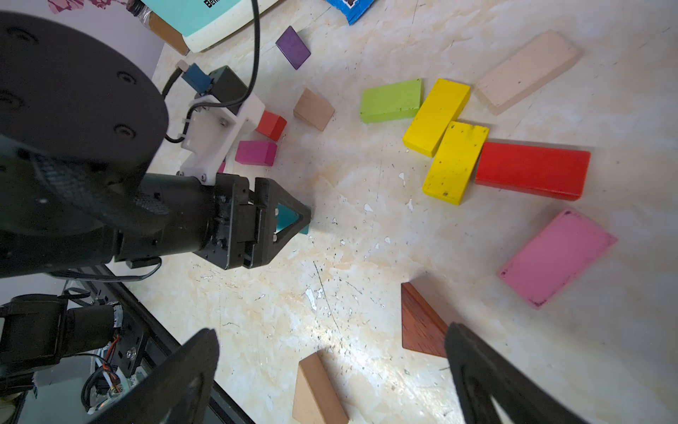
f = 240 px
**Work out which of the green block located at [390, 100] and the tan triangle located at [315, 392] is closer to the camera.**
The tan triangle

**Camera distance of the purple block located at [292, 46] in inches?**
12.7 in

**I'm about to grab the green block located at [390, 100]. How wide is it in inches?**
1.3 in

**The green block located at [390, 100] from the brown triangle located at [419, 323], distance in inches?**
7.4 in

**Is the breadth of the tan block located at [528, 69] smaller than 3 in? Return a boolean.**
True

